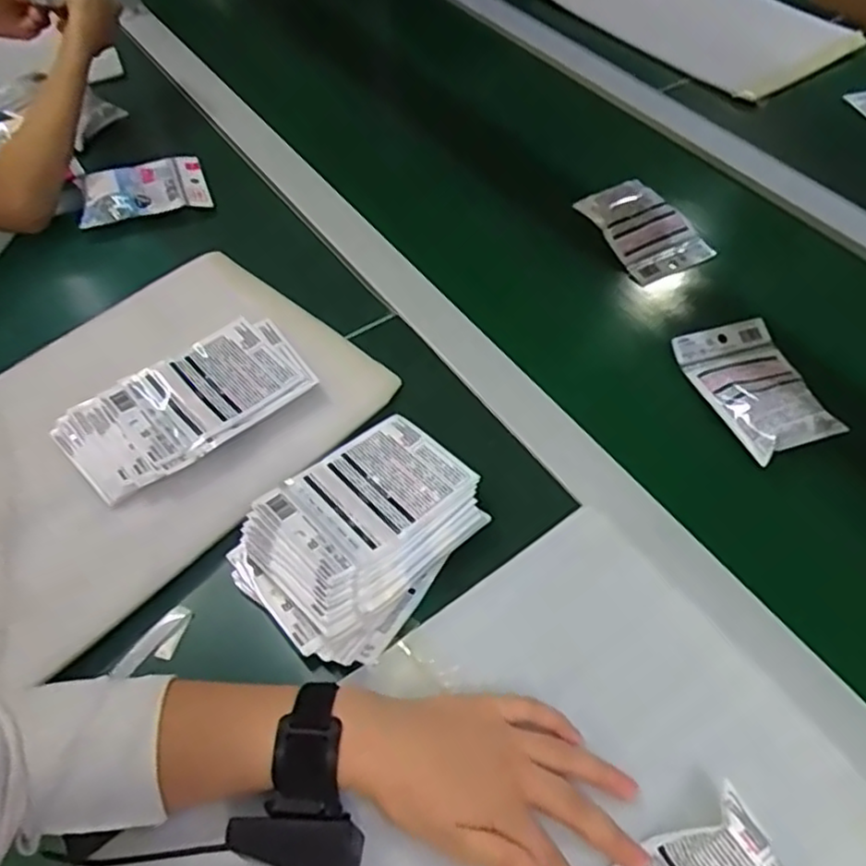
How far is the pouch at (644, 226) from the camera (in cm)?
73.2
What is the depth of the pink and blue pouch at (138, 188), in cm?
73.6
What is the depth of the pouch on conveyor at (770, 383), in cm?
59.5
